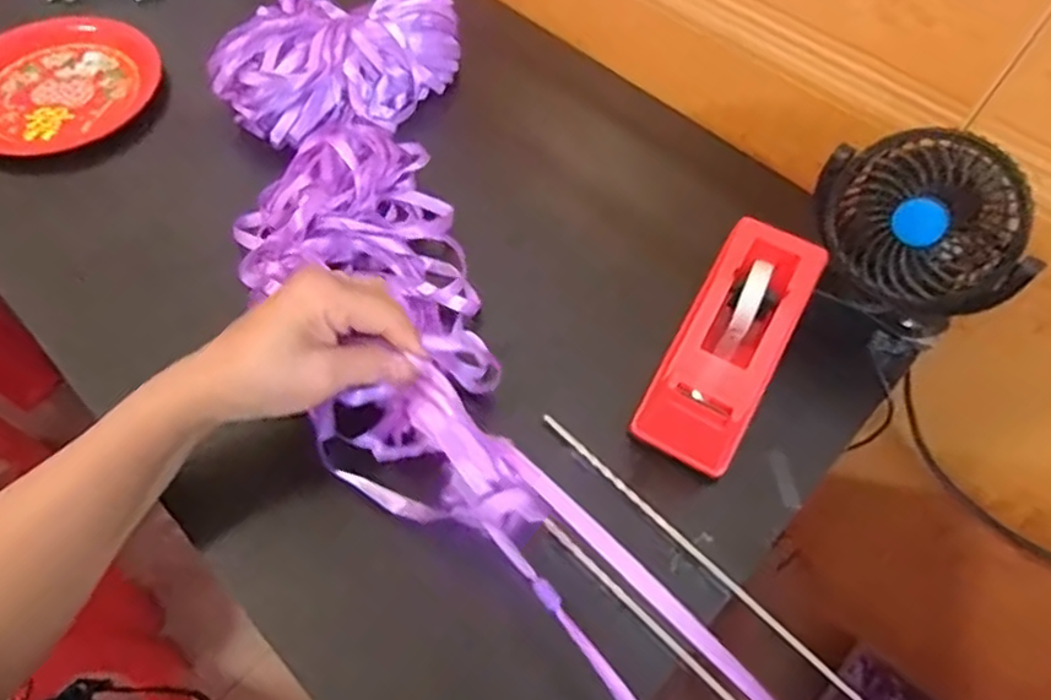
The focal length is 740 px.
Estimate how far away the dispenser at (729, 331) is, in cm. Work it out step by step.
Opposite edges: (785, 231), (672, 459)
True size ≈ 15.8 cm
Apparent size = sqrt((785 - 672)^2 + (459 - 231)^2) = 254 px
Depth = focal length * true size / apparent size = 740 * 15.8 / 254 = 46.0 cm
